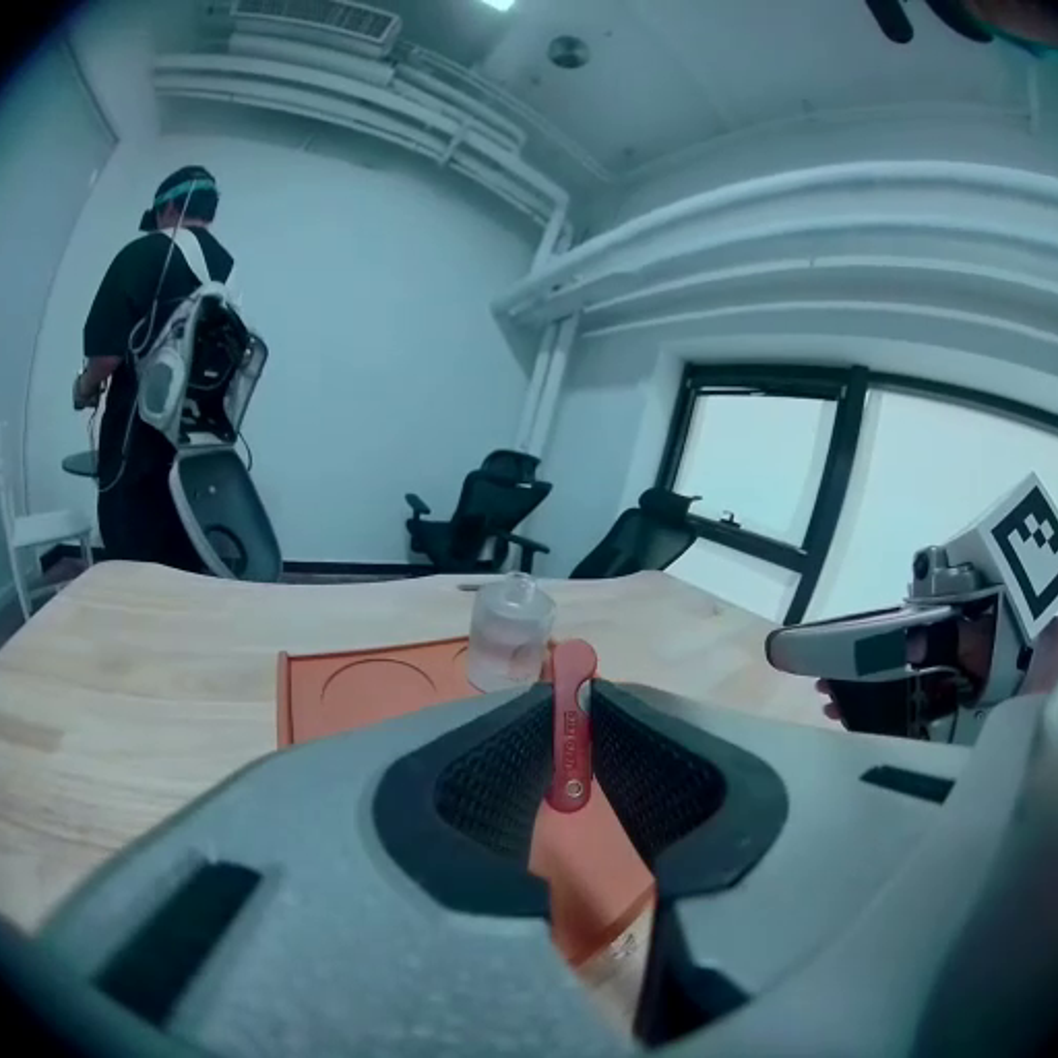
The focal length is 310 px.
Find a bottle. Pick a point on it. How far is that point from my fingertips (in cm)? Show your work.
Where the fingertips would meet: pixel (581, 673), depth ≈ 11.0 cm
Bottle: pixel (513, 612), depth ≈ 22.1 cm
Forward = object depth − fingertip depth = 22.1 − 11.0 = 11.1 cm
Right of the fingertips ≈ -4.1 cm
Down from the fingertips ≈ 0.7 cm
Distance = √(forward² + right² + down²) = √(11.1² + (-4.1)² + 0.7²) = 11.9 cm
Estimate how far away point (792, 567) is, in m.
1.19
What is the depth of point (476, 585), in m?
0.58
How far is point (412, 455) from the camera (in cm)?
187.2
